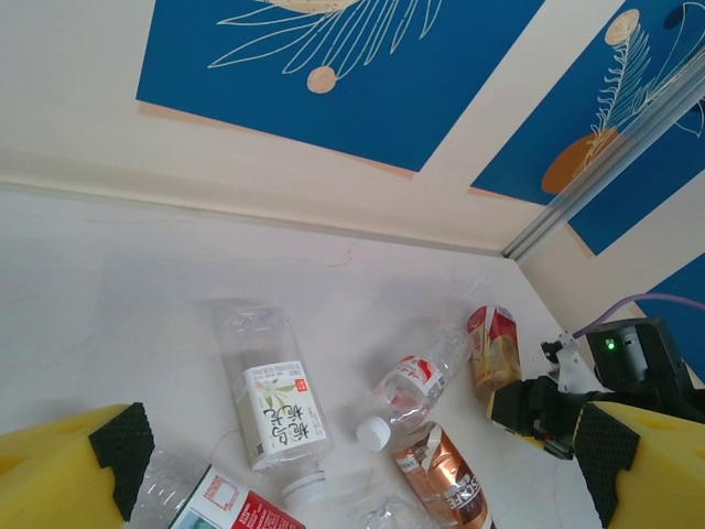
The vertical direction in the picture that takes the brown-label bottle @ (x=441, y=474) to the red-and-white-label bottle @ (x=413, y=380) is up.
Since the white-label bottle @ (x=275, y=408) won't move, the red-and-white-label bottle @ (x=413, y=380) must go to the left in the image to meet it.
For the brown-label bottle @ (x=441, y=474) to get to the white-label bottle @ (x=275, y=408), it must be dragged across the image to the left.
